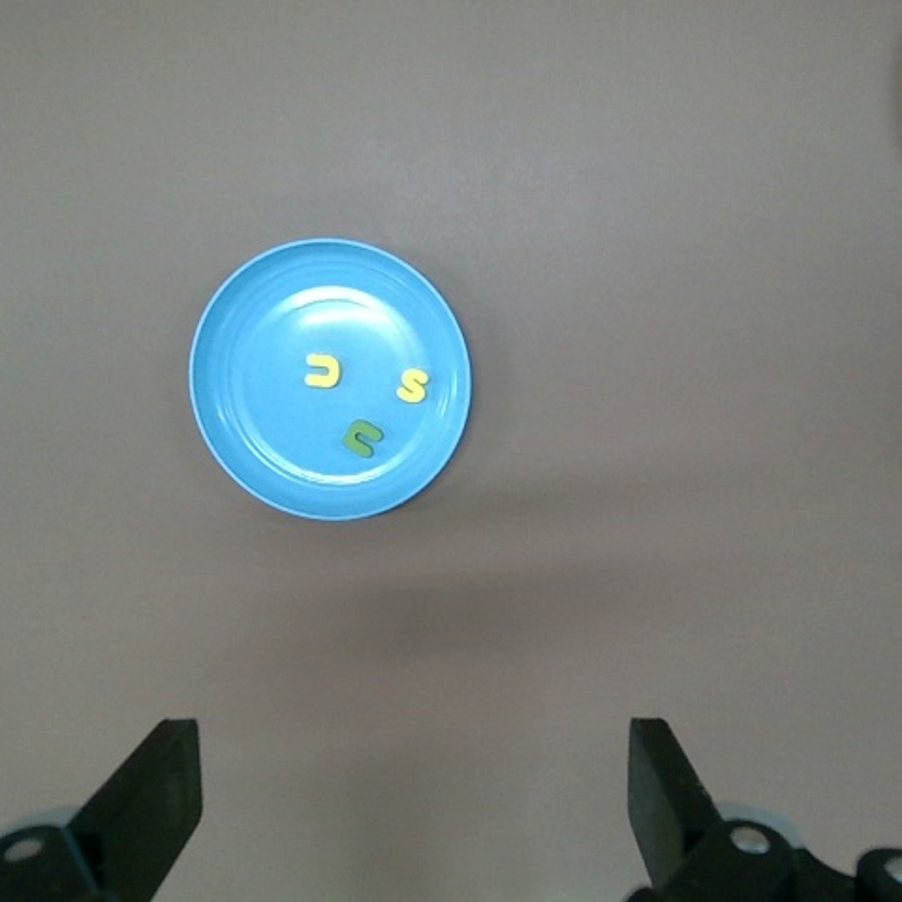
does the gripper need to shift right to line up with the blue plate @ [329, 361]
(Y/N) N
In the approach direction, what's the distance between the fingertips and the blue plate in inches? Round it. The blue plate is 14 inches ahead.
